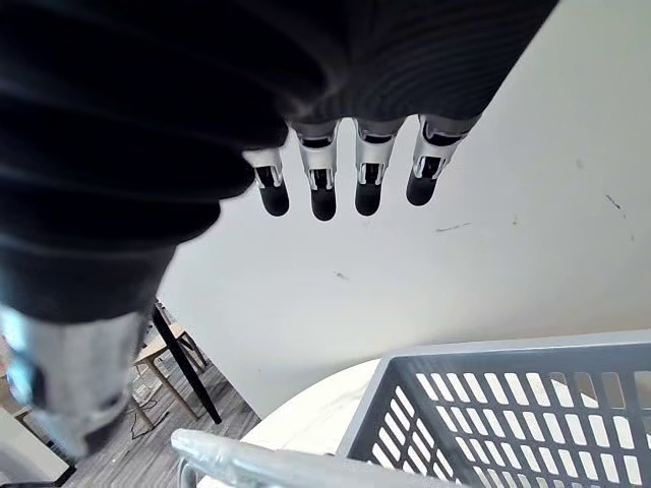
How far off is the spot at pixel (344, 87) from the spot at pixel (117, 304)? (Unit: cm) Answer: ~7.3 cm
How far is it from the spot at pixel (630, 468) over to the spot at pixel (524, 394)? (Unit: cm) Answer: ~7.6 cm
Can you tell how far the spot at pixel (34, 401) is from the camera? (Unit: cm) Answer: ~8.2 cm
